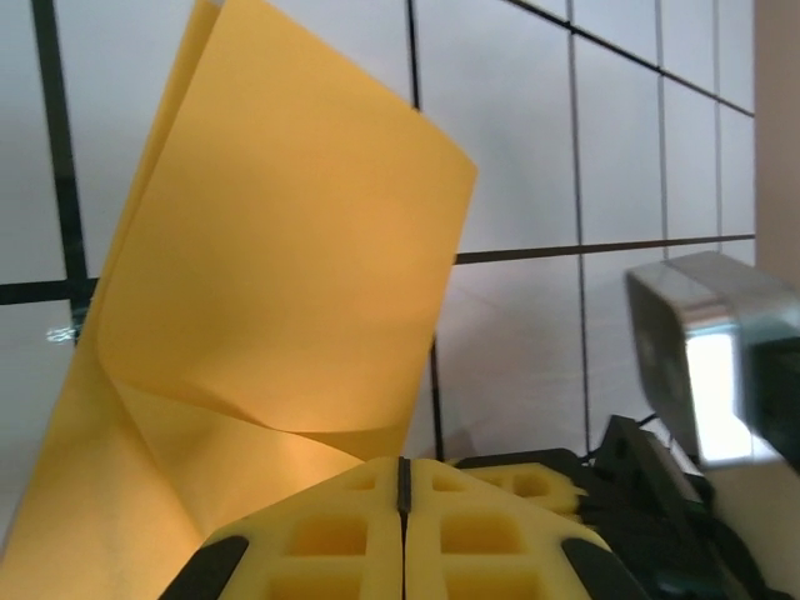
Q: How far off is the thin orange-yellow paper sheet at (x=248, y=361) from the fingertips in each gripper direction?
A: Left: 1.6 inches, up: 0.1 inches, forward: 1.4 inches
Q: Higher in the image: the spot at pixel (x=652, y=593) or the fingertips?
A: The fingertips
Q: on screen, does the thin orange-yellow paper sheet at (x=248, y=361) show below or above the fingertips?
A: Above
